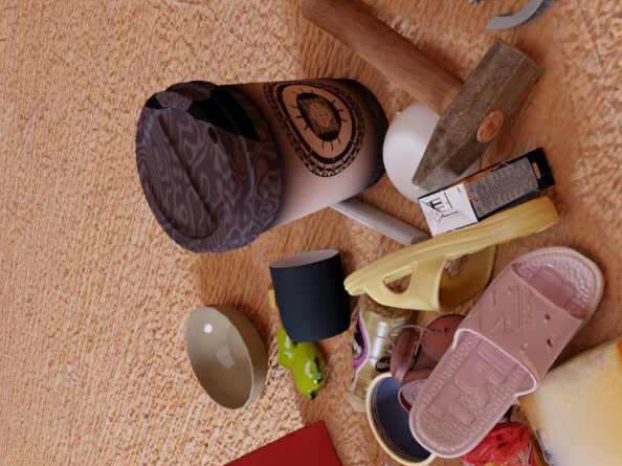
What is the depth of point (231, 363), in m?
1.304
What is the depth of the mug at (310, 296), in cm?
116.6
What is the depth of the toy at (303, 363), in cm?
124.4
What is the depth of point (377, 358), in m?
1.095
